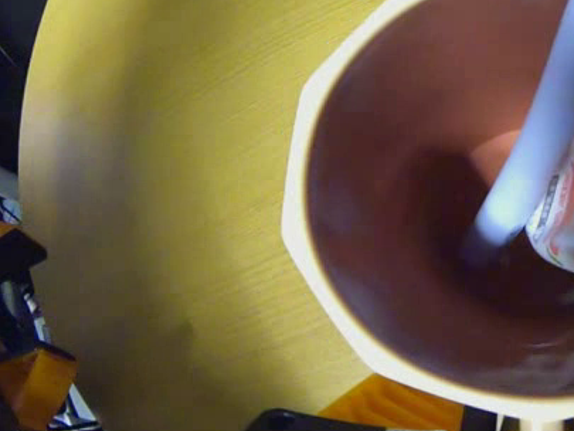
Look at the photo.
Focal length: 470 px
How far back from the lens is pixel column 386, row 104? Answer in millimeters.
97 millimeters
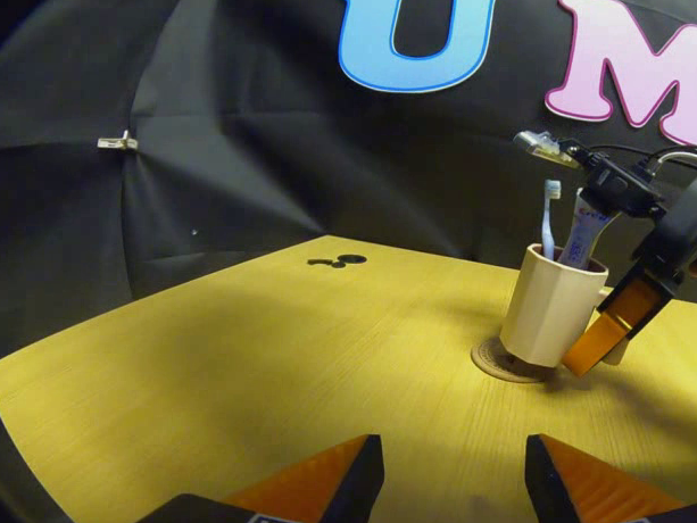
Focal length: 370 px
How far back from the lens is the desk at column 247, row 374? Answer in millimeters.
322 millimeters
